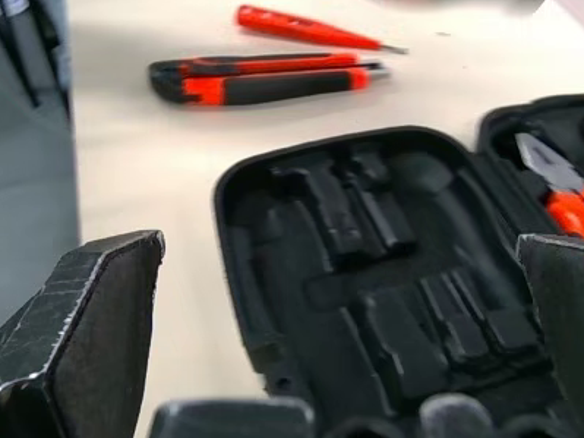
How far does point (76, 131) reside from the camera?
0.34 metres

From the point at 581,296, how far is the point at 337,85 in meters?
0.30

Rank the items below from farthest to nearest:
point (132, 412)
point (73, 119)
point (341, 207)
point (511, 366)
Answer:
1. point (73, 119)
2. point (341, 207)
3. point (511, 366)
4. point (132, 412)

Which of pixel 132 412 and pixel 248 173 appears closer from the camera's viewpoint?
pixel 132 412

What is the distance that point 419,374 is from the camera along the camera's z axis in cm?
22.8

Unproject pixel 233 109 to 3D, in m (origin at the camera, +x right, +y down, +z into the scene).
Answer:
(-0.035, -0.067, 0.358)

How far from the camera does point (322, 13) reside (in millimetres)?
431

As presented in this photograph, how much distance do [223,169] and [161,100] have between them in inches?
2.85

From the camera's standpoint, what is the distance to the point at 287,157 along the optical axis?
0.29 meters

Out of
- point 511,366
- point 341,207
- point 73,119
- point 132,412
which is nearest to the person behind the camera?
point 132,412

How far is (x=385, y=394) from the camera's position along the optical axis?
23.3 centimetres

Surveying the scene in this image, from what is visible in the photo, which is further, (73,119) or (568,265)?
(73,119)

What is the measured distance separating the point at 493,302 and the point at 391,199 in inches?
2.84

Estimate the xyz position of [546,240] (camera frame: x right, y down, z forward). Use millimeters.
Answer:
(40, 3, 91)

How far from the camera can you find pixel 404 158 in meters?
0.31

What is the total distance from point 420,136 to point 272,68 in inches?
4.41

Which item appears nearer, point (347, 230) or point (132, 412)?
point (132, 412)

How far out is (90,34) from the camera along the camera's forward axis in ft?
1.33

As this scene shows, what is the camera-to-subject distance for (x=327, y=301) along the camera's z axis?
0.26 meters

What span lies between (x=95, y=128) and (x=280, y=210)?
128mm

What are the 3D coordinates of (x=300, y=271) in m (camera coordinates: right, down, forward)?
(0.004, 0.024, 0.272)

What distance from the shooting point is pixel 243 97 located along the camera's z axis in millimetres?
354

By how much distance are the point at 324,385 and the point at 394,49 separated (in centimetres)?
25.8
